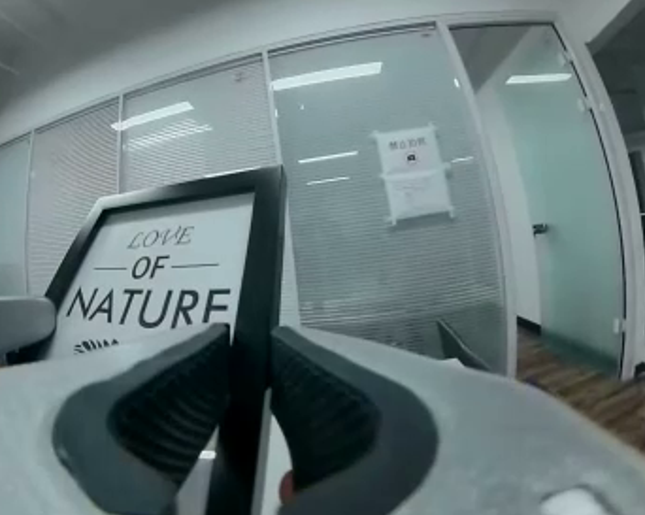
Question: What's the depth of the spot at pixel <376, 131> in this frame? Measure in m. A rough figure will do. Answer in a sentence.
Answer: Seen from the camera, the spot at pixel <376, 131> lies at a depth of 1.50 metres.

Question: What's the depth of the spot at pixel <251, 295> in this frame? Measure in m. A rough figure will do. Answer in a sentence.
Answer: Seen from the camera, the spot at pixel <251, 295> lies at a depth of 0.13 metres.

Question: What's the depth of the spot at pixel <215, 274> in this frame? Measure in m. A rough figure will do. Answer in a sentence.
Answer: Seen from the camera, the spot at pixel <215, 274> lies at a depth of 0.14 metres.

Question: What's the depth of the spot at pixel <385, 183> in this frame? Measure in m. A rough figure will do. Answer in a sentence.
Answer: Seen from the camera, the spot at pixel <385, 183> lies at a depth of 1.52 metres.

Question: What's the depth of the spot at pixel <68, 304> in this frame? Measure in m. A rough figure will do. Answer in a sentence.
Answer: Seen from the camera, the spot at pixel <68, 304> lies at a depth of 0.14 metres.

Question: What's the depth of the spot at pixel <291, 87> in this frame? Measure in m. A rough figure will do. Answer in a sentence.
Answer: Seen from the camera, the spot at pixel <291, 87> lies at a depth of 1.49 metres.

